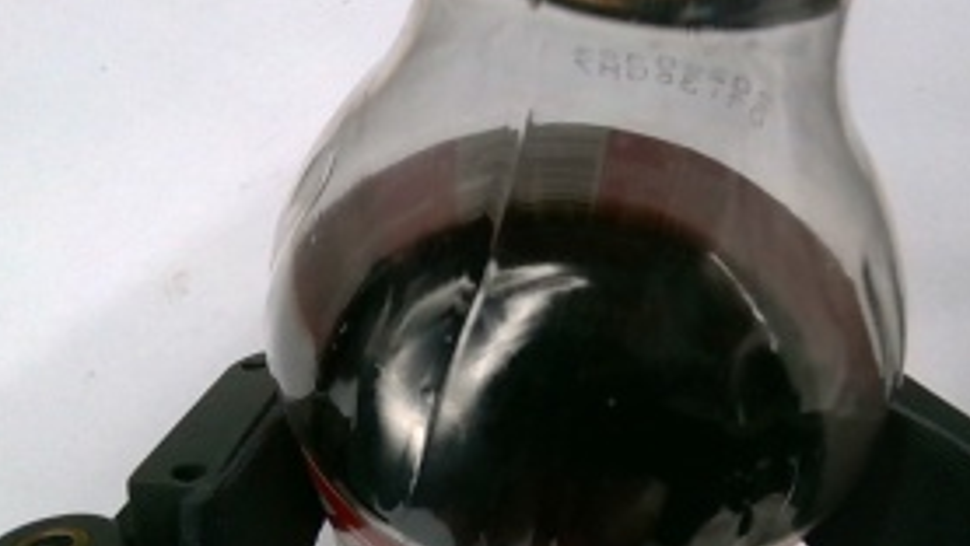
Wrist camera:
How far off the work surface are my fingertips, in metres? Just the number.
0.100

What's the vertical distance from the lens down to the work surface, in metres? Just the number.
0.200

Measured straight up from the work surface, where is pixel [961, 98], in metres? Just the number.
0.000

